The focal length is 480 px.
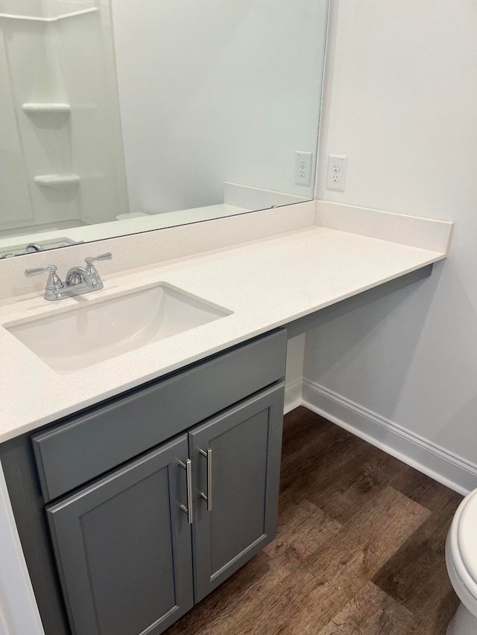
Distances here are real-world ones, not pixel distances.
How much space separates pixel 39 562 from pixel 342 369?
1.51 meters

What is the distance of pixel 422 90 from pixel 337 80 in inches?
13.5

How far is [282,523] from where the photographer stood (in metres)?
1.68

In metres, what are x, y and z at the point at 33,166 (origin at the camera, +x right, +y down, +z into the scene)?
(-0.52, -0.39, 1.23)

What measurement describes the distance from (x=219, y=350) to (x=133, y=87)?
87 cm

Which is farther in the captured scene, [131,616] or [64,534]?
[131,616]

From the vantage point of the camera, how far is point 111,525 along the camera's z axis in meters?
0.98

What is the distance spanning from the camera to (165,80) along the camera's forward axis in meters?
1.49

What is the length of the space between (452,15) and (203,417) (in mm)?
1359

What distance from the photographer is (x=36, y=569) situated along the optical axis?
896 millimetres

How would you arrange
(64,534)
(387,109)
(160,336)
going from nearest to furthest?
(64,534)
(160,336)
(387,109)

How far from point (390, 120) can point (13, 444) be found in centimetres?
151

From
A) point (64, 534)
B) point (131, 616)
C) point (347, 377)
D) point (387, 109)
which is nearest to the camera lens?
point (64, 534)

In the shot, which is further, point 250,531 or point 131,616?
point 250,531

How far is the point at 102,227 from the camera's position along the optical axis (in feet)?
4.58

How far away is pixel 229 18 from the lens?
1.65m

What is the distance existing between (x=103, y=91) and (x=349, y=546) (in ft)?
5.22

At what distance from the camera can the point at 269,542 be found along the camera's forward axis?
1445mm

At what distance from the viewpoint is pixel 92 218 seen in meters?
1.38

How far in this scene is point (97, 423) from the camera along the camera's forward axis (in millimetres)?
867

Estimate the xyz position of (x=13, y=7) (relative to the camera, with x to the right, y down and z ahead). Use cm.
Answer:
(-53, -73, 113)

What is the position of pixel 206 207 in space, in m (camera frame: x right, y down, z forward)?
(-0.11, -0.38, 1.67)

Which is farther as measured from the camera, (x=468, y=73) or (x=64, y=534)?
(x=468, y=73)
